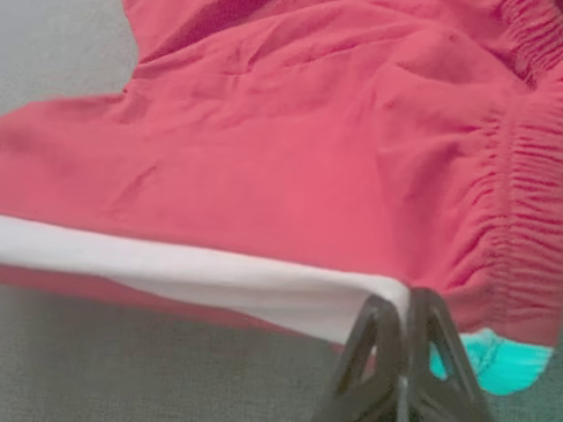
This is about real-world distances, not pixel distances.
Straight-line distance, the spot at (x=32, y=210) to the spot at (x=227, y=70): 0.100m.
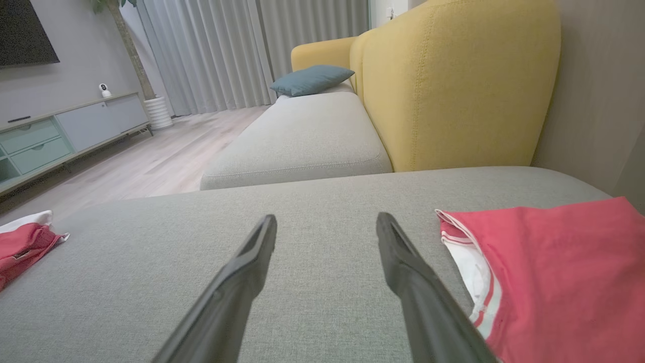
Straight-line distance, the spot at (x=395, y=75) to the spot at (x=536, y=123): 0.334m.
